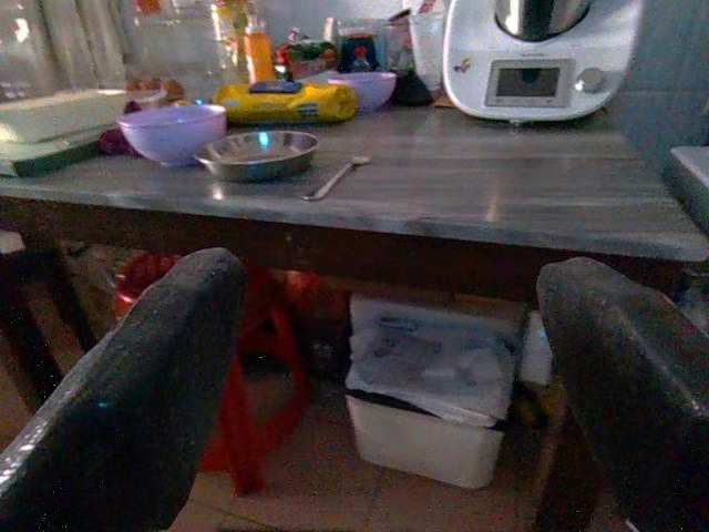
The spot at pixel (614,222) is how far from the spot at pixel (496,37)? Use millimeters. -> Around 477 millimetres
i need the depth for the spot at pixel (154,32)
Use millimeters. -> Around 1110 millimetres
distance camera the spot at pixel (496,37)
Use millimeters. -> Around 728 millimetres
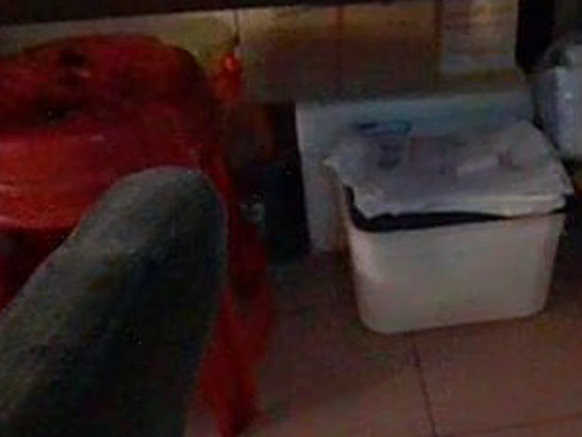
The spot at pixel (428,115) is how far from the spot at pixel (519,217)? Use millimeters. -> Around 231 millimetres
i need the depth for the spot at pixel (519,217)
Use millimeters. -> Around 1058 millimetres
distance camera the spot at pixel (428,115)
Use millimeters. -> Around 1189 millimetres
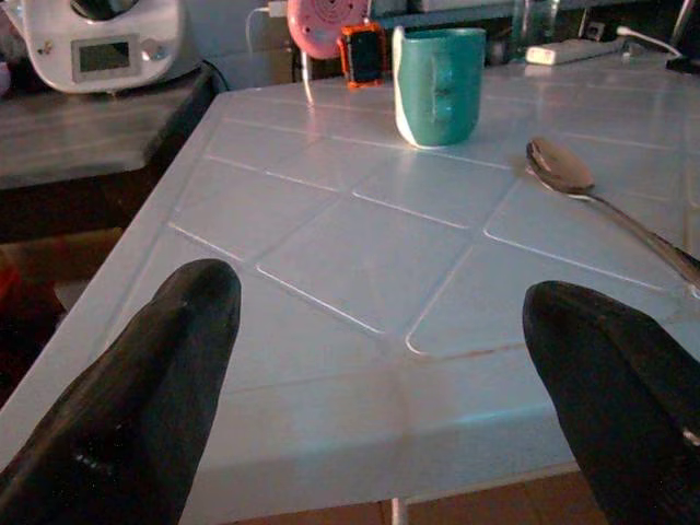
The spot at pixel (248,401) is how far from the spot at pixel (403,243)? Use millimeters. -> Around 134 millimetres
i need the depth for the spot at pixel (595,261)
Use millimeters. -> Around 232 millimetres
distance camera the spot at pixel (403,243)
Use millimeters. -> Around 266 millimetres
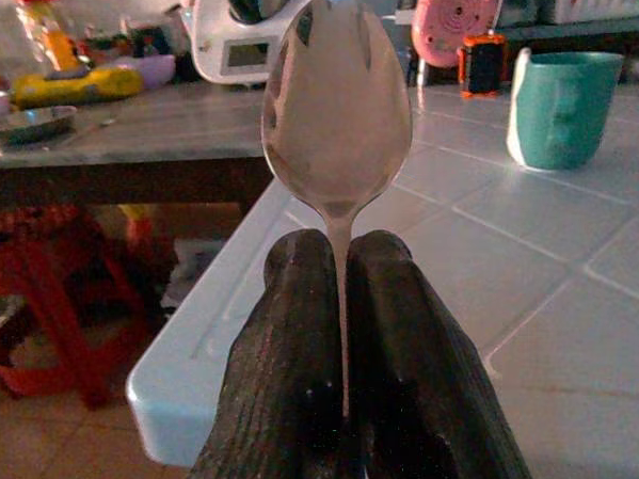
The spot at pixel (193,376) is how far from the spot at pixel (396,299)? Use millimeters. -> Around 162 millimetres
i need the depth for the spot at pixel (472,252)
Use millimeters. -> Around 282 millimetres
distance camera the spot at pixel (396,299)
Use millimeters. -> Around 69 millimetres
